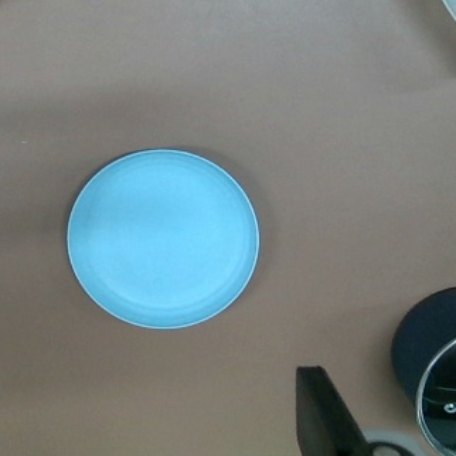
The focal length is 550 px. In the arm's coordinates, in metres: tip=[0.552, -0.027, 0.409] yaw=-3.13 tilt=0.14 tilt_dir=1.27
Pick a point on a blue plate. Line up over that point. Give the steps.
Blue plate: at (162, 237)
Where the gripper would land: (175, 135)
Error right in the image ≈ -0.015 m
Error up in the image ≈ -0.110 m
Image right, in the arm's axes = (cos(yaw), sin(yaw)) = (cos(-3.13), sin(-3.13)) = (-1.000, -0.012)
Image up, in the arm's axes = (-sin(yaw), cos(yaw)) = (0.012, -1.000)
Move = error right * image right + error up * image up = -0.015 * (-1.000, -0.012) + (-0.110) * (0.012, -1.000) = (0.014, 0.110) m
New position = tip + move = (0.552, -0.027) + (0.014, 0.110) = (0.566, 0.083) m
Distance to move = sqrt(0.014^2 + 0.110^2) = 0.111 m
Lined up to begin with (within 0.02 m)? 0.111 >= 0.02, so no
